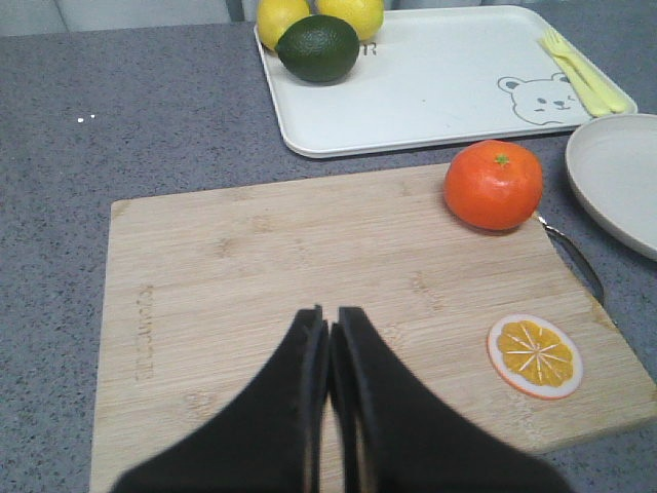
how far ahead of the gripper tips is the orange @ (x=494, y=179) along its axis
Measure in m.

0.253

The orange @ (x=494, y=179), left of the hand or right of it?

right

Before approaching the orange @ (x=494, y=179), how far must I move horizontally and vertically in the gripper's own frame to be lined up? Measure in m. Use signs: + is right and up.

(0.122, -0.024)

